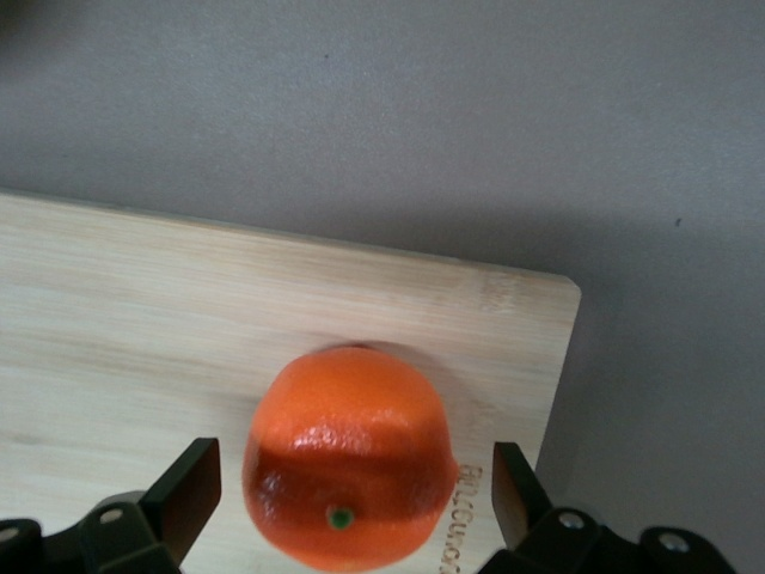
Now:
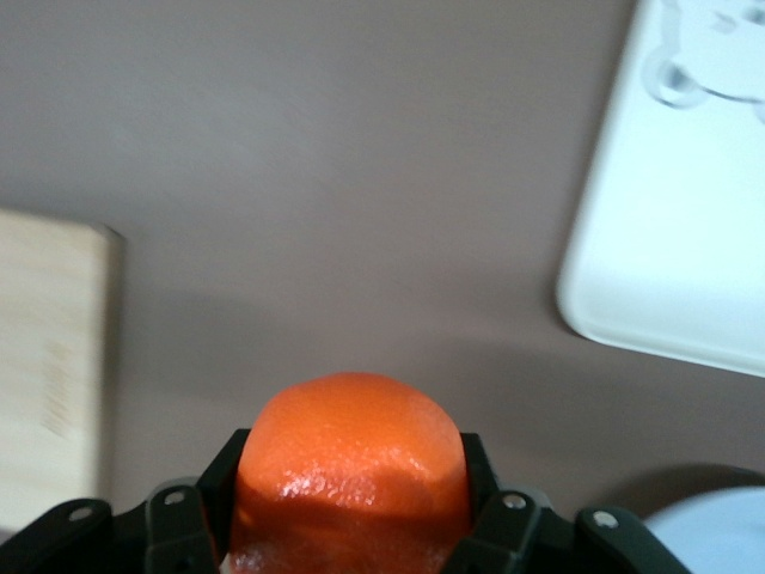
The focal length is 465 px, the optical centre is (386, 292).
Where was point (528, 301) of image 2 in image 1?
out of view
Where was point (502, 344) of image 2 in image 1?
out of view
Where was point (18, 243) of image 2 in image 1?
[428, 308]
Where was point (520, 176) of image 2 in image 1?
out of view
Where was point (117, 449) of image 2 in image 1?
out of view
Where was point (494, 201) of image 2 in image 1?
out of view
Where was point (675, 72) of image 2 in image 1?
out of view
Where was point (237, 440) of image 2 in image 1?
on the gripper
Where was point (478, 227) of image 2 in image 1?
out of view
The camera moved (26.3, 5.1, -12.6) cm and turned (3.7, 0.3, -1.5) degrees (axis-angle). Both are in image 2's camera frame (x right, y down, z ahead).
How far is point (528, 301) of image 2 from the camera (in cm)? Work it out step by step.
Match in image 1: out of view, so can't triangulate
Depth: about 31.5 cm
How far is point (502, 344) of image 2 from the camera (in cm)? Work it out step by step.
Match in image 1: out of view, so can't triangulate
Depth: about 32.1 cm
